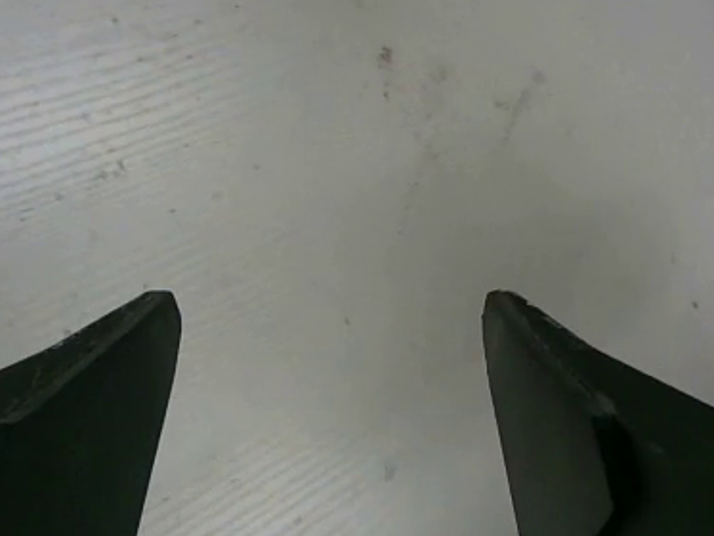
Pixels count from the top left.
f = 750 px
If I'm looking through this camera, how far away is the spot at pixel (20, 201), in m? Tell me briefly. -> The spot at pixel (20, 201) is at a depth of 0.226 metres.
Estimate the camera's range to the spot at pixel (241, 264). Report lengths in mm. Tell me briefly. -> The spot at pixel (241, 264) is at a depth of 268 millimetres.
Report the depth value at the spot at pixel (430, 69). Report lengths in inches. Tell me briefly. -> Looking through the camera, the spot at pixel (430, 69) is about 13.2 inches away.
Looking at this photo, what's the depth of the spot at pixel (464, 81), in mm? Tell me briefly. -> The range from the camera to the spot at pixel (464, 81) is 346 millimetres.
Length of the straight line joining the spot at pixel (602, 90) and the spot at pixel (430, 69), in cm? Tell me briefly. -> distance from the spot at pixel (602, 90) to the spot at pixel (430, 69) is roughly 12.9 centimetres
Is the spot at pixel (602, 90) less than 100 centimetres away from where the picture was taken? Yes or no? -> Yes.
